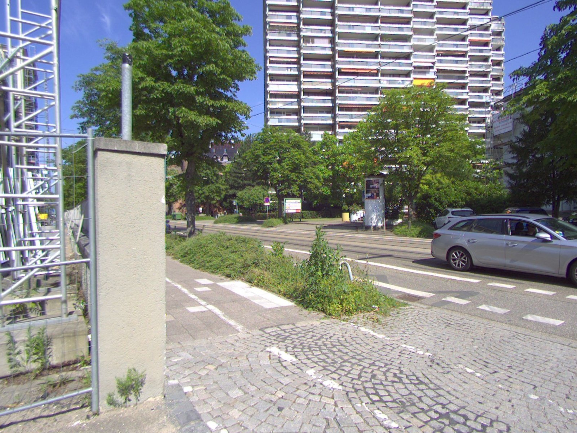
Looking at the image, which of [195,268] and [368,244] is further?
[368,244]

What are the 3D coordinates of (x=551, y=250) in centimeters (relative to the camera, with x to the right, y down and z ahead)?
(549, 68, 743)

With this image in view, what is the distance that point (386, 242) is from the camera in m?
15.7

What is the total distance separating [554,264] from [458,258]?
216cm

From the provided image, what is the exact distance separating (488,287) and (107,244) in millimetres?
7194

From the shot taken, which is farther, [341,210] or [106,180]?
[341,210]

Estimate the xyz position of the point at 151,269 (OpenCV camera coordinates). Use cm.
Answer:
(-357, 132, 923)

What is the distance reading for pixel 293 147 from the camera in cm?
3935

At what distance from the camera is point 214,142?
15420mm

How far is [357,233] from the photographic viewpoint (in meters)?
21.6

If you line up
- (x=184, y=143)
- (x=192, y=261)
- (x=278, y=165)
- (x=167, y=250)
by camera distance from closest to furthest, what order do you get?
(x=192, y=261) < (x=167, y=250) < (x=184, y=143) < (x=278, y=165)

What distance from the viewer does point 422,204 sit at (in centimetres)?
2934

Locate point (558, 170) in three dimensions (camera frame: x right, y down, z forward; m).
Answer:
(15.65, -2.59, 20.60)

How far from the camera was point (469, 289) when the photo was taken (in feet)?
23.4

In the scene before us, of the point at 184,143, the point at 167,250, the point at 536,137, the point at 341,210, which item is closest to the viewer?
the point at 167,250

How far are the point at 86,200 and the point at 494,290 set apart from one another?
721 centimetres

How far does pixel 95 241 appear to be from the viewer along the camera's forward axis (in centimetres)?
254

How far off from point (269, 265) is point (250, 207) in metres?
57.2

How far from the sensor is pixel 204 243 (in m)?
10.7

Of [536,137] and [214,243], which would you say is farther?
[536,137]

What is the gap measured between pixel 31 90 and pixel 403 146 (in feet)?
75.5

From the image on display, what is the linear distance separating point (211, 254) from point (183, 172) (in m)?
5.65

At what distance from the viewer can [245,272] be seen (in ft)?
27.5
